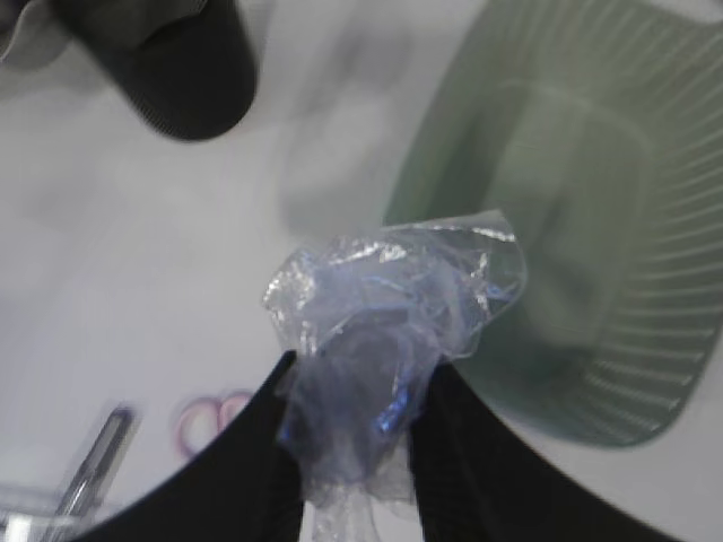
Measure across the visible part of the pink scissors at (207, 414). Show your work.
True size ≈ 4.2 cm
Edge pixels: (176, 443), (234, 390)
Apparent size = √((234 - 176)² + (443 - 390)²) = 79 px
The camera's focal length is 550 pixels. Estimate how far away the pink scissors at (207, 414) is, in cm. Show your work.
Distance from the camera = focal length · true size / apparent size = 550 · 4.2 / 79 = 29.2 cm
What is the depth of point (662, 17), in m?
0.279
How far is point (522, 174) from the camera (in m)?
0.334
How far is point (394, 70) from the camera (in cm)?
35.1
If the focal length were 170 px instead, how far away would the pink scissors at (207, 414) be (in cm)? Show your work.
Distance from the camera = focal length · true size / apparent size = 170 · 4.2 / 79 = 9.0 cm
